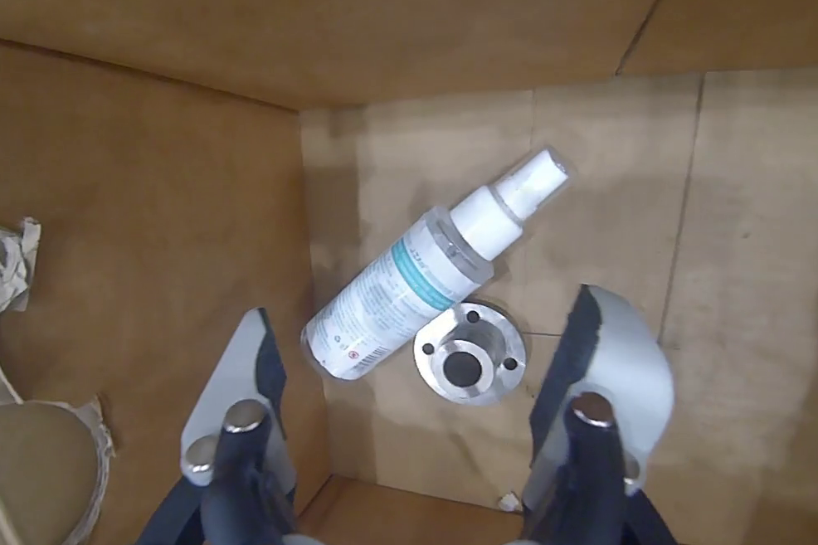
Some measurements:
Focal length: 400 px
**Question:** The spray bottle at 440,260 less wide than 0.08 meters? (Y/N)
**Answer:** Y

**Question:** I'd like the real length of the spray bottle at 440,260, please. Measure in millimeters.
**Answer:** around 142 millimeters

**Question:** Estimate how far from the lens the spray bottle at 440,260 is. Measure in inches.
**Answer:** around 7 inches

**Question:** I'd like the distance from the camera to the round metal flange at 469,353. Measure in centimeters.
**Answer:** around 18 centimeters

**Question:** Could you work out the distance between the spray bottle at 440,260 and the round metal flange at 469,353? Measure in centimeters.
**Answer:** around 5 centimeters

